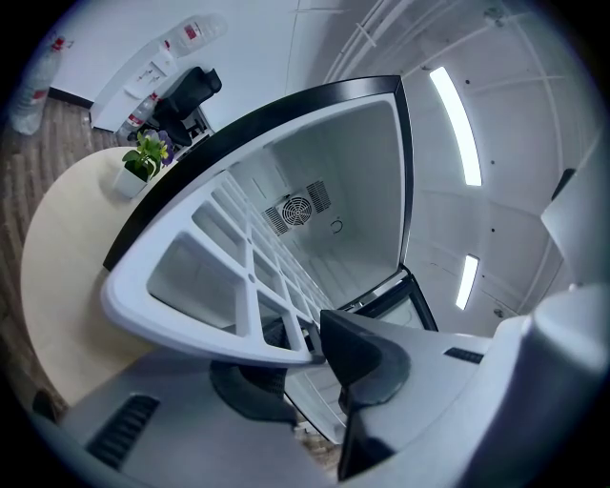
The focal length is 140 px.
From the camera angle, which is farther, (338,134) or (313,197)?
(313,197)

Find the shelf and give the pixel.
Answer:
(206, 287)

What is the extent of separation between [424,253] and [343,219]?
167.72 inches

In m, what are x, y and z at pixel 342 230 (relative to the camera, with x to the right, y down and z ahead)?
(0.127, -0.046, 0.477)

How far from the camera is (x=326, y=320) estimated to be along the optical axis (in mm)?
89

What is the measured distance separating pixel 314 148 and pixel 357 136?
0.132m

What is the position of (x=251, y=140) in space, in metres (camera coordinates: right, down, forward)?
(-0.046, -0.088, 0.103)

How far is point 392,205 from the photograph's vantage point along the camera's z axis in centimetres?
22.8

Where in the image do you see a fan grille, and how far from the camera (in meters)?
(294, 213), 0.376 meters

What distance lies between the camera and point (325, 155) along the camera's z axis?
1.048ft

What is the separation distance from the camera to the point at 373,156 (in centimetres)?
20.0

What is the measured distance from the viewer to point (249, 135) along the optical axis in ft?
0.328

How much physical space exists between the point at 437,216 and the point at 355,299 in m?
3.585

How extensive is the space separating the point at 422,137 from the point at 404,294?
323.3 centimetres

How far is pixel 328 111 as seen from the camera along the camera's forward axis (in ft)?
0.348

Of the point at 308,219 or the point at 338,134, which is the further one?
the point at 308,219

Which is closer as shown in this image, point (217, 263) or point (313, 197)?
point (217, 263)

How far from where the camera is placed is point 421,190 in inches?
101.71

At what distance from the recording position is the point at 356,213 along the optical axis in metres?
0.387
